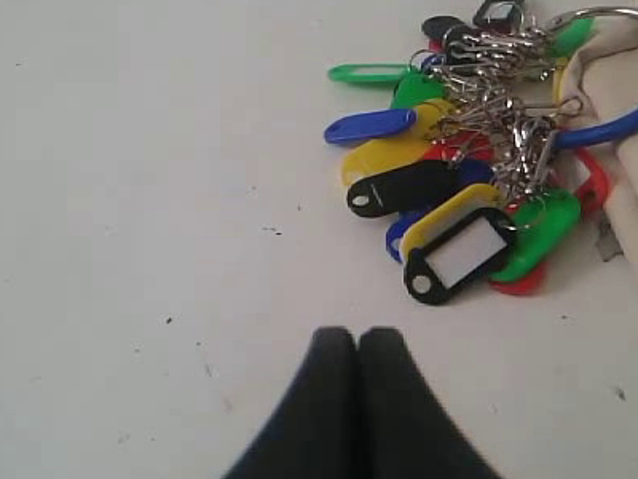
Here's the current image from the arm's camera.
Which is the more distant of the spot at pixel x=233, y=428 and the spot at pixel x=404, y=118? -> the spot at pixel x=404, y=118
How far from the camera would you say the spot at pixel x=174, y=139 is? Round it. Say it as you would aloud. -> fifteen inches
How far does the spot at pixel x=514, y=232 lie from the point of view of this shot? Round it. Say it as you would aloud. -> twelve inches
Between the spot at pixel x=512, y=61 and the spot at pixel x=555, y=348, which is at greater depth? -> the spot at pixel x=512, y=61
